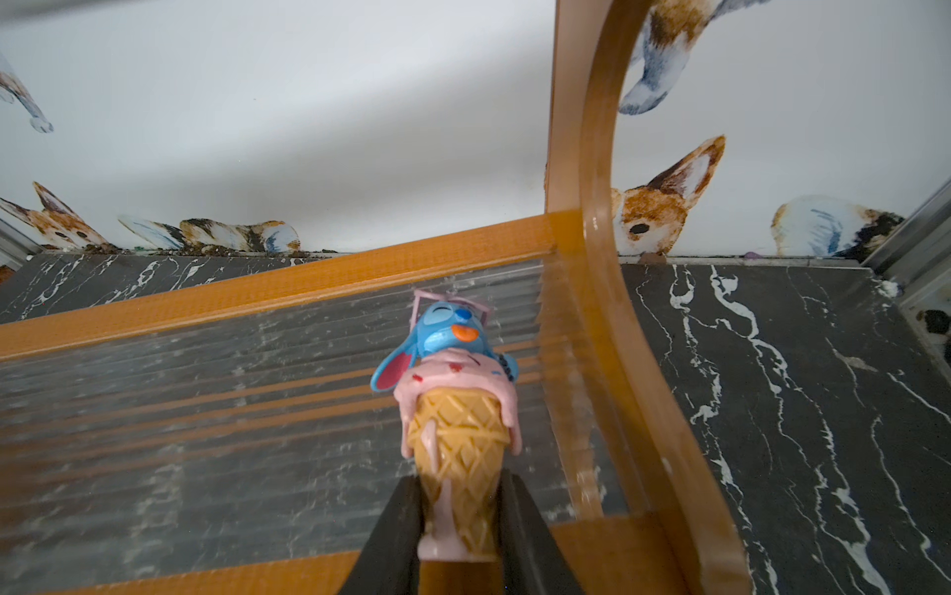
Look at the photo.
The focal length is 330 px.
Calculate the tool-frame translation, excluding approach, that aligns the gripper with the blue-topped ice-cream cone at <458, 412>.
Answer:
left 0.2 cm, then up 2.1 cm
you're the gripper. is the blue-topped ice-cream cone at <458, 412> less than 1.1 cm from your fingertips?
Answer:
no
